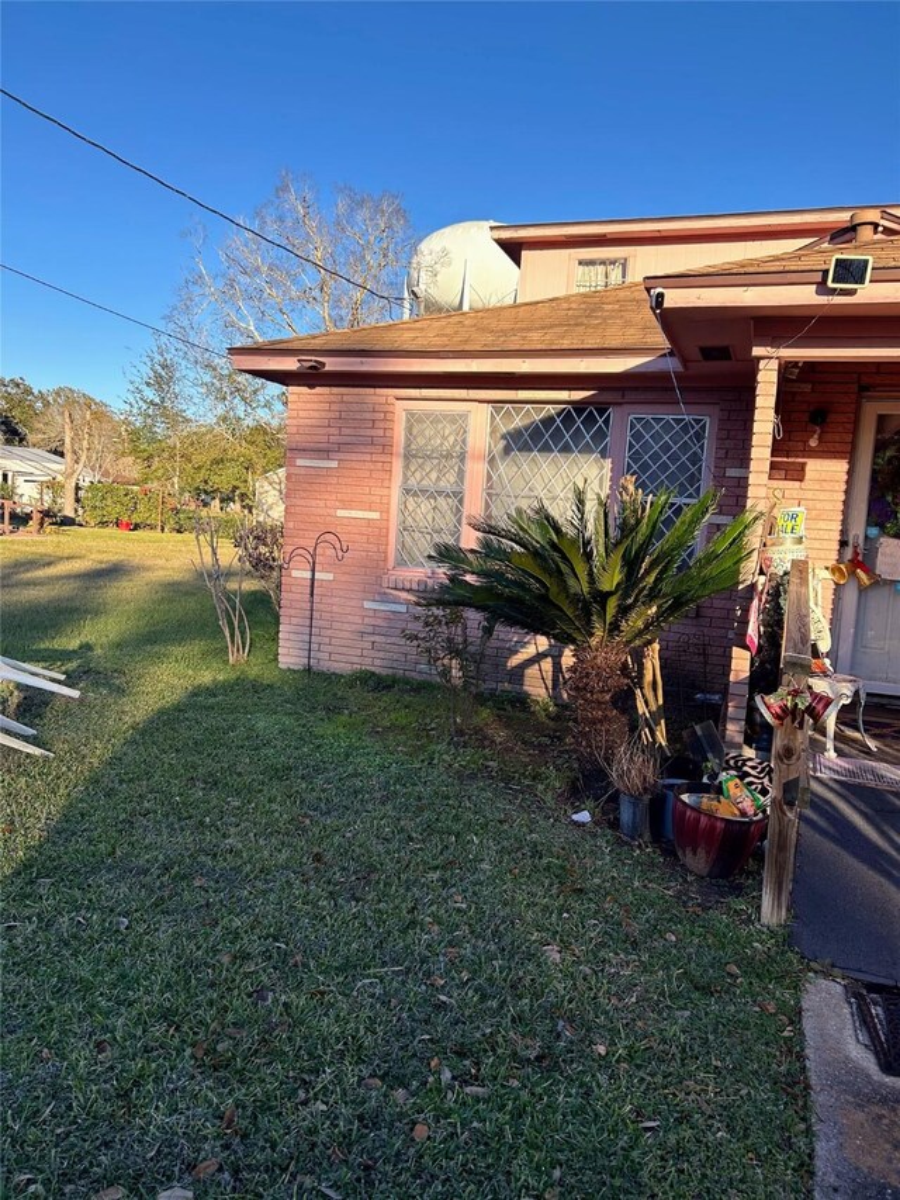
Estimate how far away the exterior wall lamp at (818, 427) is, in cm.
616.8
